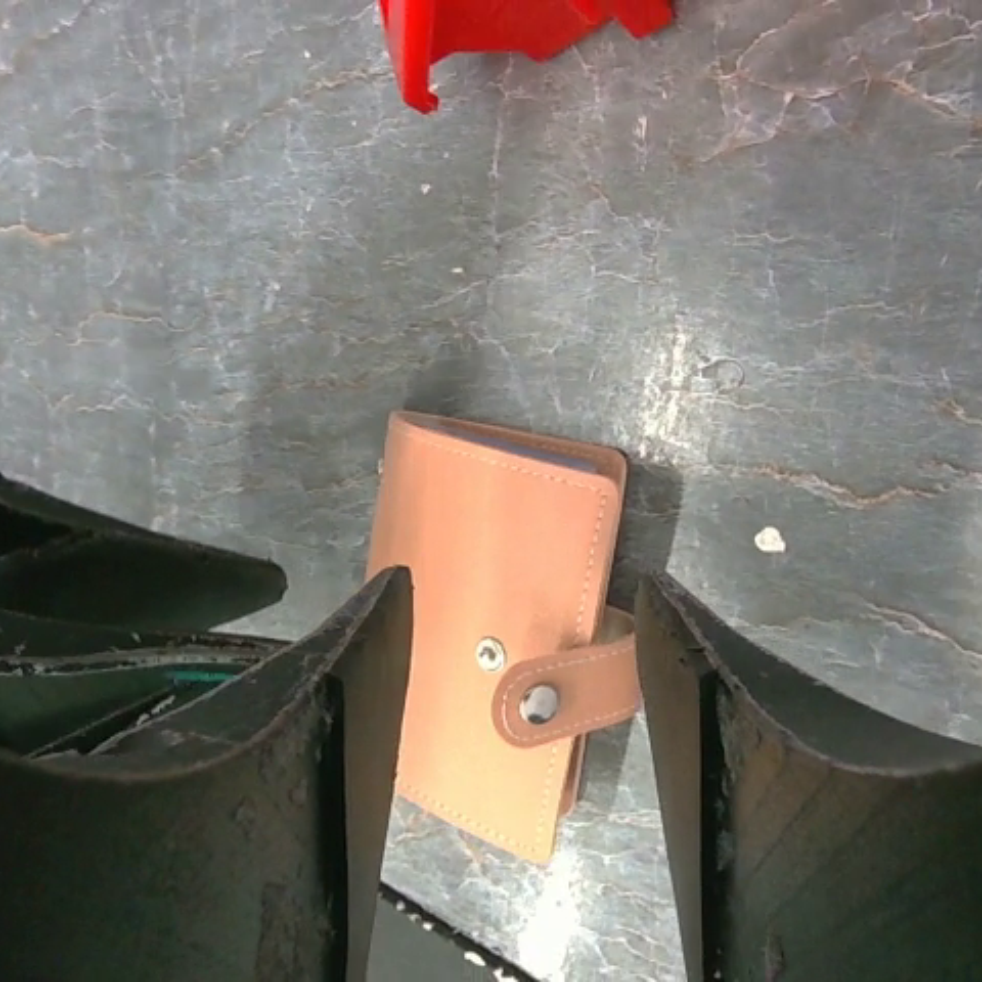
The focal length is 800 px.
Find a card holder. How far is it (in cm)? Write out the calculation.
Location: (502, 516)
Endpoints: (491, 427), (517, 853)
Size in the image = √((517 - 491)² + (853 - 427)²) = 427 px
True size ≈ 11.6 cm
Distance = focal length · true size / size in the image = 800 · 11.6 / 427 = 21.7 cm
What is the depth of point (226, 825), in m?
0.06
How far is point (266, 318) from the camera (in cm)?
26.3
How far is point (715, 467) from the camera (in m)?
0.20
